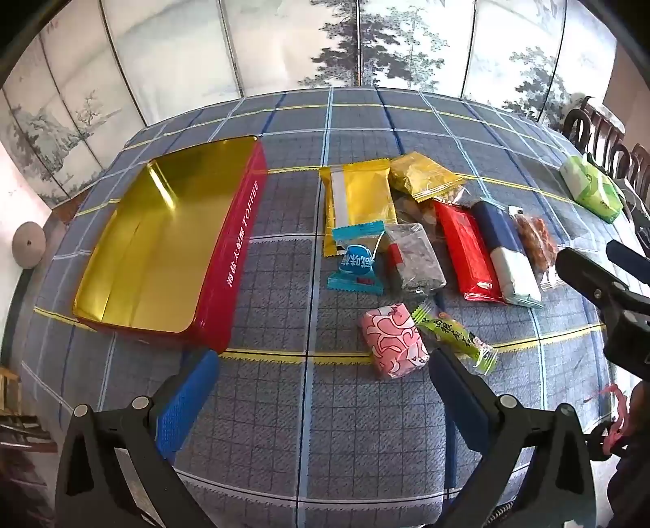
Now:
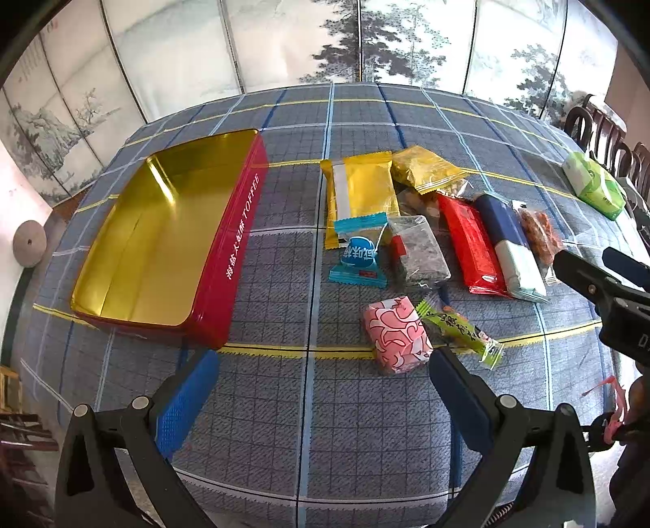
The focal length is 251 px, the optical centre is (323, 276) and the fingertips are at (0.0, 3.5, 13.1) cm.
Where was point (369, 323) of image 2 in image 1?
[366, 329]
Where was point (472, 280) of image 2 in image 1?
[468, 286]
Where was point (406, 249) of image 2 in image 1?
[402, 258]
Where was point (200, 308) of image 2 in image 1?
[202, 315]
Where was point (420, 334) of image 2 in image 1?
[415, 341]
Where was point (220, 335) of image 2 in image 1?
[221, 341]
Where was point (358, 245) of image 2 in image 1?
[355, 253]
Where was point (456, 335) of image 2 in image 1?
[450, 341]
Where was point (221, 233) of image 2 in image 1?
[222, 240]
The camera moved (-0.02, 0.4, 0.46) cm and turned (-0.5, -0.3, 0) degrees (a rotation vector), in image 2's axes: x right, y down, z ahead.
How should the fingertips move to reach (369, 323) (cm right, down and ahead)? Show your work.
Match in image 1: (366, 329)
Lens distortion: small
Without the rotation = (366, 329) rotated by (0.5, 0.3, 0) degrees = (367, 327)
Shift in y = 327 - 323 = 4 px, too small to triangulate
Estimated depth ~ 16.0 cm
Right of the camera = (x - centre x) * depth / focal length = (369 - 323) * 16.0 / 251 = 2.9 cm
Down from the camera = (y - centre y) * depth / focal length = (323 - 276) * 16.0 / 251 = 3.0 cm
Offset = (right, down, depth) - fingertips = (2.9, 3.0, 16.0) - (0.0, 3.5, 13.1) = (2.9, -0.5, 2.9) cm
Would the fingertips close on that exact spot? no
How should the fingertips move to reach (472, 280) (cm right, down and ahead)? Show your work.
Match in image 1: (468, 286)
Lens distortion: too large to triangulate
Estimated depth ~ 16.2 cm
Right of the camera ~ 11.0 cm
Down from the camera ~ 0.3 cm
Offset = (right, down, depth) - fingertips = (11.0, 0.3, 16.2) - (0.0, 3.5, 13.1) = (11.0, -3.2, 3.1) cm
Would the fingertips close on that exact spot? no
